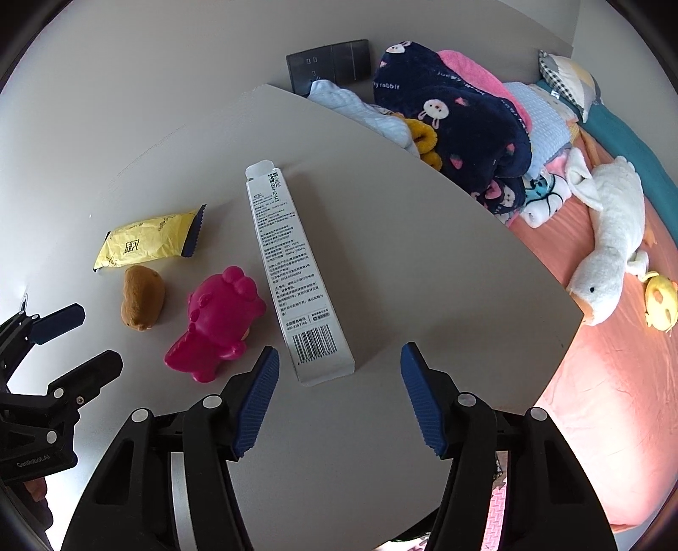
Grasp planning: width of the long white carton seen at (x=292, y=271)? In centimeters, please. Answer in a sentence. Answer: The long white carton seen at (x=292, y=271) is roughly 2.7 cm across.
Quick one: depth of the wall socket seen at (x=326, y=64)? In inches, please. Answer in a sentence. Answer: The range from the camera to the wall socket seen at (x=326, y=64) is 12.9 in.
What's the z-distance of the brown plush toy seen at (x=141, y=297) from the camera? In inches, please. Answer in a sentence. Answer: From the viewpoint of this photo, the brown plush toy seen at (x=141, y=297) is 5.3 in away.
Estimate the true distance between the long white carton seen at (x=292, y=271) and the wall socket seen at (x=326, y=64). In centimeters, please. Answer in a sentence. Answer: A straight line from the long white carton seen at (x=292, y=271) to the wall socket seen at (x=326, y=64) would be 42.2 cm long.
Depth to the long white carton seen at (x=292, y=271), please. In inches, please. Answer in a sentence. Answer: The camera sees the long white carton seen at (x=292, y=271) at a depth of 5.2 in.
